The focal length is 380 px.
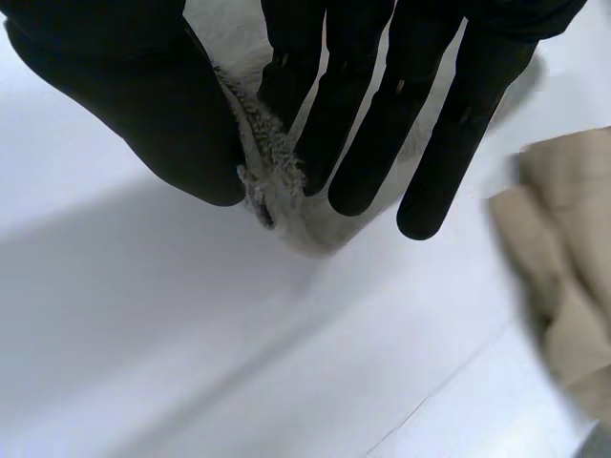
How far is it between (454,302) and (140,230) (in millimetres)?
221

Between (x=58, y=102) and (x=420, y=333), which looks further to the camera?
(x=420, y=333)

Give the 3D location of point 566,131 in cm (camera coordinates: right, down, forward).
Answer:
(29.1, -10.4, 41.0)

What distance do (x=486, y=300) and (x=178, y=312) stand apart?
0.228 m

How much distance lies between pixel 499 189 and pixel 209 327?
0.895 ft

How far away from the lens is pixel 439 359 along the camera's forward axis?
10.32 inches

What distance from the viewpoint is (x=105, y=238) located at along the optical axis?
193 millimetres

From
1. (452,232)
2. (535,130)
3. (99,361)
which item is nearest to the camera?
(99,361)

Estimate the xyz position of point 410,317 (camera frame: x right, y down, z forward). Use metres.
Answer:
(0.075, 0.063, 0.259)

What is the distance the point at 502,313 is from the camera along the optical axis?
29.4 cm

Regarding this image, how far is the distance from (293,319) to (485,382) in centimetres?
16.1

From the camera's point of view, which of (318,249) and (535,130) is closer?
(318,249)

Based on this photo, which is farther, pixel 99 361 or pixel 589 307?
pixel 589 307

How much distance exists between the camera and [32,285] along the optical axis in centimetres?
17.7

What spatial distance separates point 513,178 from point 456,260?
118 millimetres

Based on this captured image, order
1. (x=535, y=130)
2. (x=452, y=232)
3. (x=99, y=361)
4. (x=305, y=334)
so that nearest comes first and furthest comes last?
(x=99, y=361), (x=305, y=334), (x=452, y=232), (x=535, y=130)

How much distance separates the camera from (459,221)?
29.6 cm

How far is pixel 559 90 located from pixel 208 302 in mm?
453

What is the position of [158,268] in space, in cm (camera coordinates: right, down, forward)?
(-7.7, 2.3, 20.0)

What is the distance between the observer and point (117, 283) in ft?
0.627

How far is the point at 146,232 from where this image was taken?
0.201 m

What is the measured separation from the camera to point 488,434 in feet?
0.873

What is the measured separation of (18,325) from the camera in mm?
172
